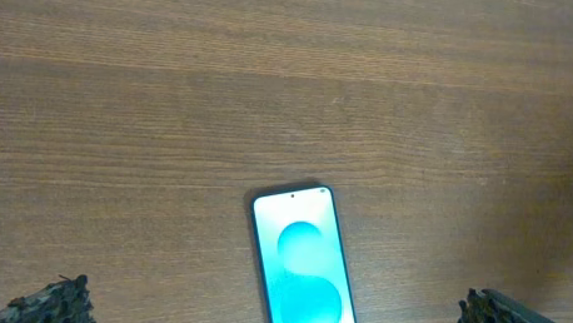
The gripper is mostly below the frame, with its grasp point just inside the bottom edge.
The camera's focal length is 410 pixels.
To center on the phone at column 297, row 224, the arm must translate right.
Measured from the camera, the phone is 356 mm away.
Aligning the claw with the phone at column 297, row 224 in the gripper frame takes 11 mm right and 133 mm down.
